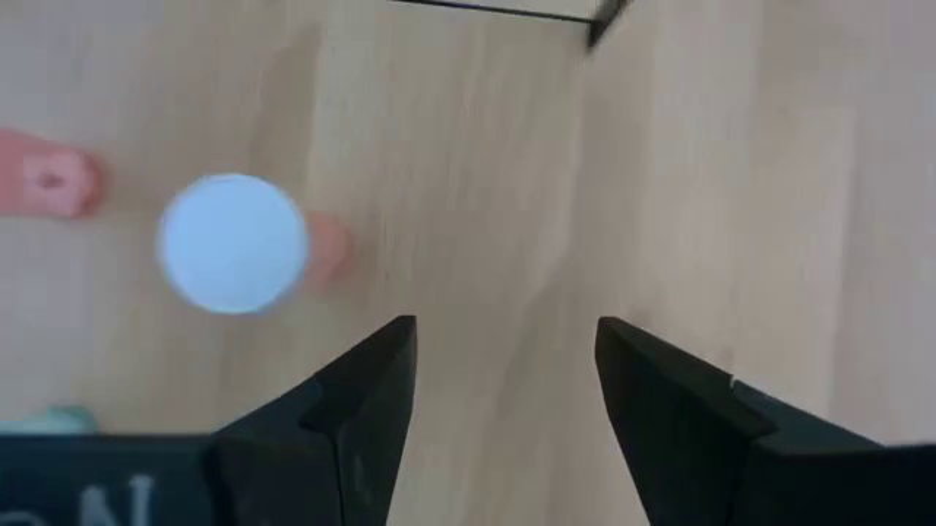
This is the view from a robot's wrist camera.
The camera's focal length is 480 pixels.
* **alignment offset from the tool axis to the round white cap @ 231,243 (inches):** left: 2 / up: 1
